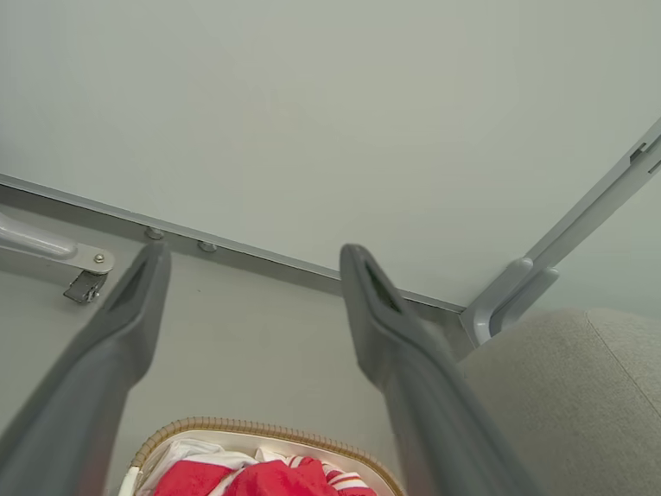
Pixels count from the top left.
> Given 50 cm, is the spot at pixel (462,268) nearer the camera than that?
No
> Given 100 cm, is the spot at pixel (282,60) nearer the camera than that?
Yes
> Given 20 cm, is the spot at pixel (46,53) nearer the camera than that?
No
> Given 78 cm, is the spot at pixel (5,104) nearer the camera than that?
Yes
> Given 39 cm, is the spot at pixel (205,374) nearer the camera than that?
No
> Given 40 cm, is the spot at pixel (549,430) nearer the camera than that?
No
